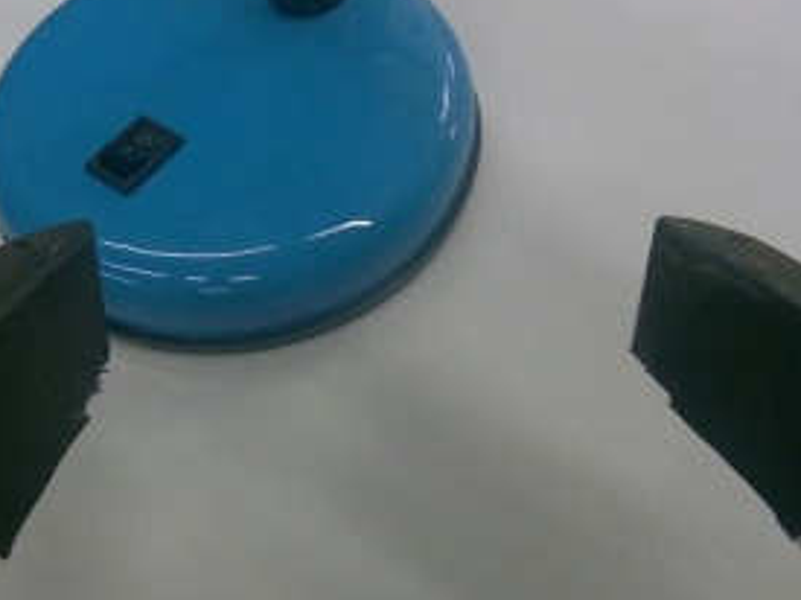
How wide does the small black rocker switch measure? No need to be exact. 2 centimetres
distance from camera to the small black rocker switch? No need to be exact. 16 centimetres
